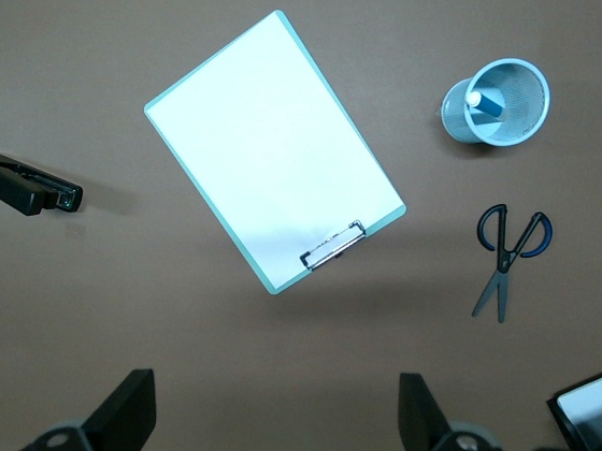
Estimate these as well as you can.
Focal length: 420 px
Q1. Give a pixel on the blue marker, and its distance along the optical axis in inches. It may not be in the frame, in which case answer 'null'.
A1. (x=485, y=105), 18.1 inches

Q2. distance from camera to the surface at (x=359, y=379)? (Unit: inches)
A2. 23.3 inches

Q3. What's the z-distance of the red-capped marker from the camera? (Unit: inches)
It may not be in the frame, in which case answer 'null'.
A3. null

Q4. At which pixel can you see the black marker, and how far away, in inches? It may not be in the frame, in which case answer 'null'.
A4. null

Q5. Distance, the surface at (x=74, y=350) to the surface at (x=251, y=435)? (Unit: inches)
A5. 11.5 inches

